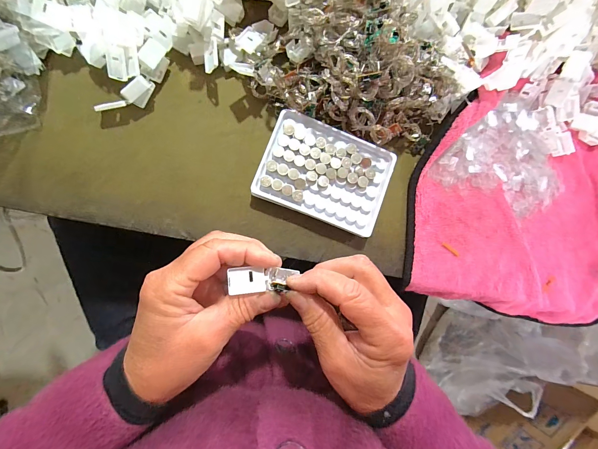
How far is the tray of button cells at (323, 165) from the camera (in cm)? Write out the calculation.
Edge pixels: (264, 151), (384, 196)
Real span ≈ 13.3 cm
Apparent span = √((384 - 264)² + (196 - 151)²) = 128 px
Focal length ≈ 280 px
Distance = focal length × real span / apparent span = 280 × 13.3 / 128 = 29.1 cm
